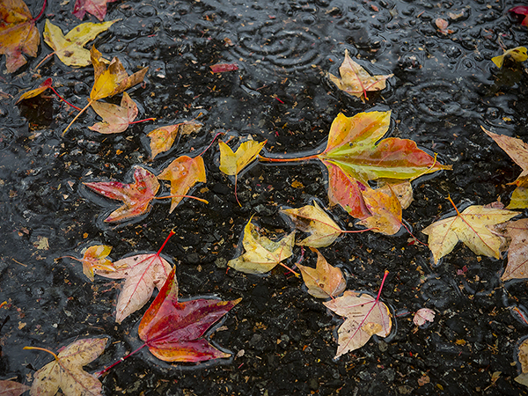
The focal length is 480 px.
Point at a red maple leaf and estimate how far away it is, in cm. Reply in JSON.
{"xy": [181, 326], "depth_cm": 25.8}
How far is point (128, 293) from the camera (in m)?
0.273
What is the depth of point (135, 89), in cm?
34.4
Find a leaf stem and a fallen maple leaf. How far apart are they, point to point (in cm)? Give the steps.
Leaf stem: at (288, 159), depth ~ 31.7 cm
Fallen maple leaf: at (369, 164), depth ~ 29.5 cm
Difference across the image ~ 4.9 cm
Depth difference = 31.7 - 29.5 = 2.2 cm
Distance = sqrt(difference across the image**2 + depth difference**2) = sqrt(4.9**2 + 2.2**2) = 5.4 cm
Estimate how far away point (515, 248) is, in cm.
28.7
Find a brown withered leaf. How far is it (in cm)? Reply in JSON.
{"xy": [357, 79], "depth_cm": 34.5}
